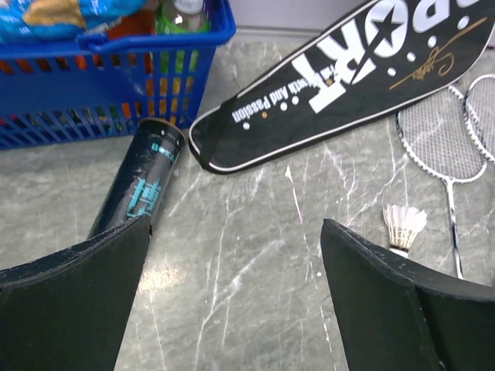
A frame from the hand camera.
**Question:** If you faced the camera, which of your ears, left or right, would be nearer to the white shuttlecock?
**Answer:** left

**Question:** Always grabbing the leftmost remaining item in view, which of the dark cylindrical tube or the white shuttlecock gets picked second?
**Answer:** the white shuttlecock

**Question:** Which way, right or left, would I slide the gripper in a photo edit to move it toward the dark cylindrical tube?
**Answer:** left

